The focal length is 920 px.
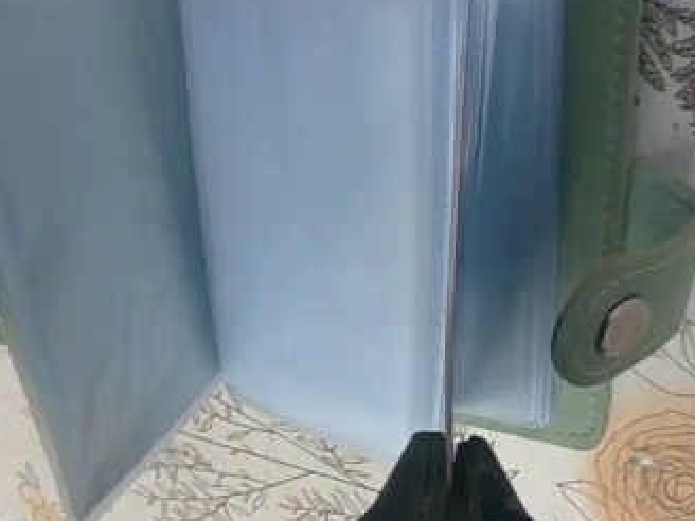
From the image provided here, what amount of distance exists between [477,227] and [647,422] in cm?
5.7

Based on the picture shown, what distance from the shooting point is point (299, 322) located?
0.179 metres

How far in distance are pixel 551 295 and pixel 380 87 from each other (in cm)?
4.7

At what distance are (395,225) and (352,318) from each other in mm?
23

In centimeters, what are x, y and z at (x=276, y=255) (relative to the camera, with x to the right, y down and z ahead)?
(-1.3, -0.1, 17.5)

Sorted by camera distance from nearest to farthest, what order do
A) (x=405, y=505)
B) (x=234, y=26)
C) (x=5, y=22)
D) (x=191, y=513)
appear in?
(x=405, y=505) < (x=5, y=22) < (x=234, y=26) < (x=191, y=513)

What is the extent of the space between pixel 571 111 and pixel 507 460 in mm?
86

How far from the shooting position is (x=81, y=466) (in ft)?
0.538

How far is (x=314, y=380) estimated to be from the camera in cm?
18.3

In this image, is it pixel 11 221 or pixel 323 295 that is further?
pixel 323 295

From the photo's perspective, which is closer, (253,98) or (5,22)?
(5,22)

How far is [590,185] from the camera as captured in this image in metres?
0.152

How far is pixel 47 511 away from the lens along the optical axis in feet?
0.988

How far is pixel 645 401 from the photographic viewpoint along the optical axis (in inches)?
6.90

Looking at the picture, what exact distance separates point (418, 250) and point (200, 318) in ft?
0.171

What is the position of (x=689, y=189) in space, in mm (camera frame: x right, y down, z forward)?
(58, -12, 151)

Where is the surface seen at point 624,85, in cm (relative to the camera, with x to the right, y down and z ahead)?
(4.4, -2.8, 14.5)

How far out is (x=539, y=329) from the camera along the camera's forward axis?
0.165 m

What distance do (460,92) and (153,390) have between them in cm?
8.1

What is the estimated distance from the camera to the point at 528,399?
0.174m

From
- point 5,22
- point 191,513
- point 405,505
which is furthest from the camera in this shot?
point 191,513

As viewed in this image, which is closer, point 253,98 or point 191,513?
point 253,98

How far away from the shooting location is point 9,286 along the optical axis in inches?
5.75
